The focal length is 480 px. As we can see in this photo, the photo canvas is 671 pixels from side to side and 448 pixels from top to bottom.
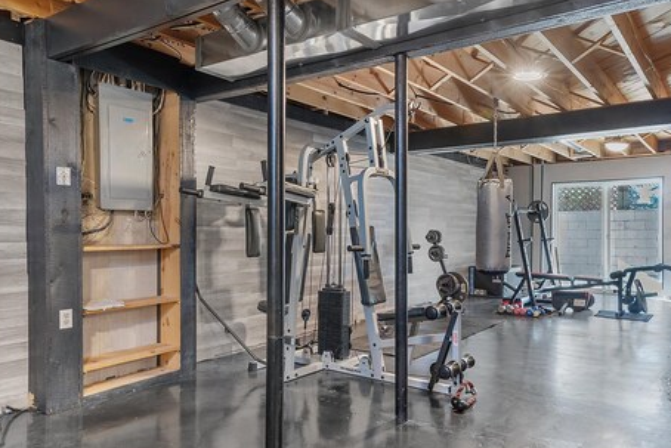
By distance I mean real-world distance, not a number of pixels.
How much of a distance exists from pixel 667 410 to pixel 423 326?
10.6 feet

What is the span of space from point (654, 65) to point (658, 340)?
2932 mm

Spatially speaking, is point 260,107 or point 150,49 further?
point 260,107

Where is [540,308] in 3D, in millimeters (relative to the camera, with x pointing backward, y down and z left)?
(-6844, 1226, -2982)

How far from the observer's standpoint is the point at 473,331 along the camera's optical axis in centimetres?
572

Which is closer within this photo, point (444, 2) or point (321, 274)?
point (444, 2)

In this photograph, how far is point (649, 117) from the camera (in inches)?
192

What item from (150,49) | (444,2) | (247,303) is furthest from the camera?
(247,303)

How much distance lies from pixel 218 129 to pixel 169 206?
104 cm

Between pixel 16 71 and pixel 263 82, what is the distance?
1.60 meters

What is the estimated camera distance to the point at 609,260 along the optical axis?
907 cm

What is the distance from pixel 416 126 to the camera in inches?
262

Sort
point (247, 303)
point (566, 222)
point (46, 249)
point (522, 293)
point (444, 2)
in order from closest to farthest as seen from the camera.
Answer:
1. point (444, 2)
2. point (46, 249)
3. point (247, 303)
4. point (522, 293)
5. point (566, 222)

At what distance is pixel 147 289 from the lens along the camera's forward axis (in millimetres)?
4142

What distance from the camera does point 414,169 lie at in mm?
7768

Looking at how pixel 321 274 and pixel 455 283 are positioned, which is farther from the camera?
pixel 321 274

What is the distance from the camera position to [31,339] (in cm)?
333

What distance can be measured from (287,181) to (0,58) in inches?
82.0

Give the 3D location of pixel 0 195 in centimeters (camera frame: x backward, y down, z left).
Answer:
(-323, -18, 214)

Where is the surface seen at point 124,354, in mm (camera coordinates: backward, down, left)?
(-3804, 1006, 1614)

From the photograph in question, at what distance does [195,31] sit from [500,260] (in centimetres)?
428

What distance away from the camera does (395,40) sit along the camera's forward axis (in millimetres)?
3038

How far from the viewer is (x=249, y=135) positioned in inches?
201
